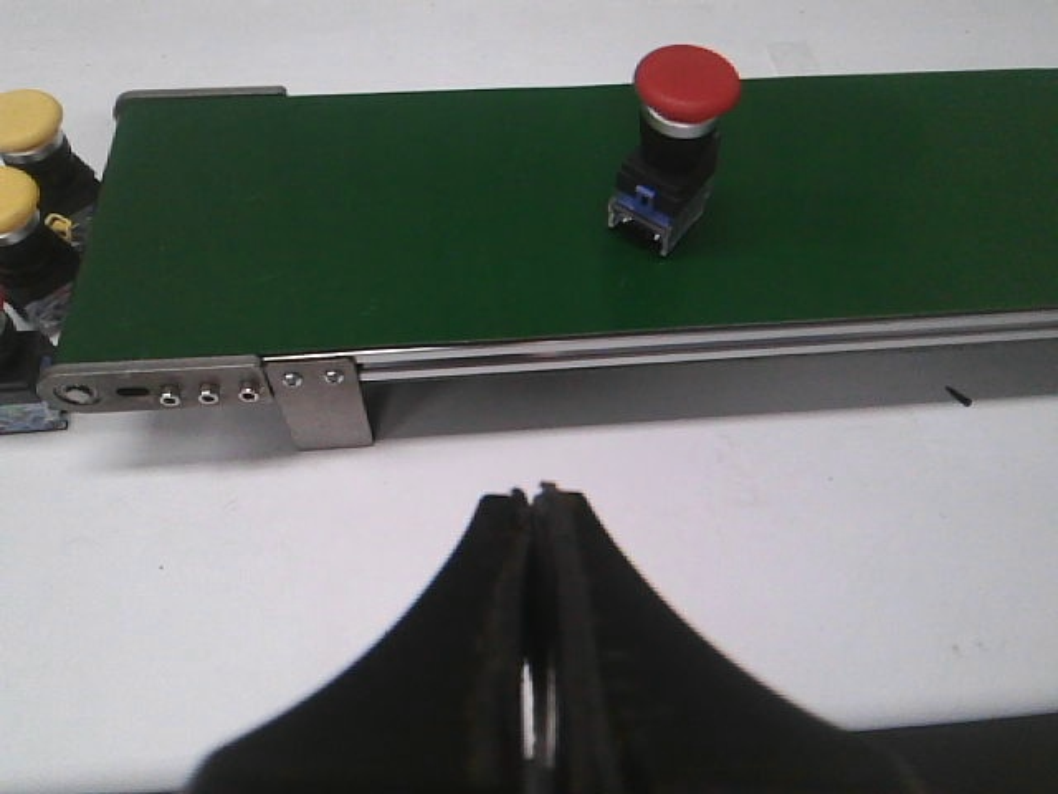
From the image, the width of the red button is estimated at 0.037m.
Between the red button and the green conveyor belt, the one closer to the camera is the red button.
